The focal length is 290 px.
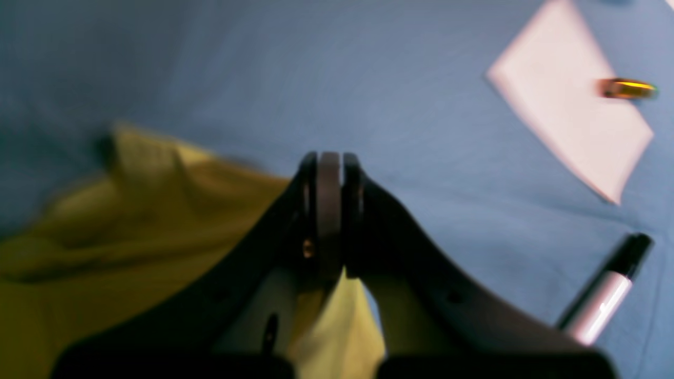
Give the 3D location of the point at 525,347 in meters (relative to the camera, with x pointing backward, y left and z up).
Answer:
(-0.046, -0.030, -0.025)

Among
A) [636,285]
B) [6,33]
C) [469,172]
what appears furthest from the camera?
[636,285]

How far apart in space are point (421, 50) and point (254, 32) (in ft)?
0.317

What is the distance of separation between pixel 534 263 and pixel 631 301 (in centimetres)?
10.7

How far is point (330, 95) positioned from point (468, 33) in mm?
100

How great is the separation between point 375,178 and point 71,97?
0.152 metres

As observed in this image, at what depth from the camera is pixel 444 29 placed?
17.7cm

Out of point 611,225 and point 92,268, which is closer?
point 92,268

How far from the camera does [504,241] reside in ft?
0.635

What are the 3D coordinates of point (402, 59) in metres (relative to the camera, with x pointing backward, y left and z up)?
(-0.170, -0.038, 0.077)

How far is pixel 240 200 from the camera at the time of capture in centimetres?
13.6

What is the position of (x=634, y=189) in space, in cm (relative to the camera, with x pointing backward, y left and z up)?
(-22.4, -23.5, 0.0)

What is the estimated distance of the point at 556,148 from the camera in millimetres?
202

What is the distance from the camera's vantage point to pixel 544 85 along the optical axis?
0.198 m

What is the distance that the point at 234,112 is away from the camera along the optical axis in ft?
0.484

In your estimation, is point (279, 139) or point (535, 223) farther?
point (535, 223)

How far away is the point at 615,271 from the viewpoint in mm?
209

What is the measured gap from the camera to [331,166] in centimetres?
9.6

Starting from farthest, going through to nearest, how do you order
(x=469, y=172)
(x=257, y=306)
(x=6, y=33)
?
(x=469, y=172) → (x=6, y=33) → (x=257, y=306)

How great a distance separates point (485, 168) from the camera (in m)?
0.188

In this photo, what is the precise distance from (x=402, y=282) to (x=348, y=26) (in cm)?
14.7

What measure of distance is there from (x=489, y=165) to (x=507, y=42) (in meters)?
0.083

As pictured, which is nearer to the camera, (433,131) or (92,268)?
(92,268)
